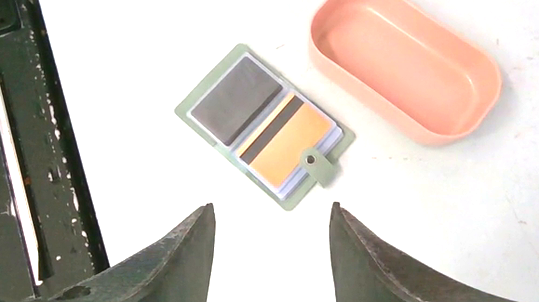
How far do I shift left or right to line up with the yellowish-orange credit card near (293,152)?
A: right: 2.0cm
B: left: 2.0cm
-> A: right: 2.0cm
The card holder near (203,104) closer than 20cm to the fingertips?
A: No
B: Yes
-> A: No
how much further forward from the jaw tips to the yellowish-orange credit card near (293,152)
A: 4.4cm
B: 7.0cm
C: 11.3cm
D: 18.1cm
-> D: 18.1cm
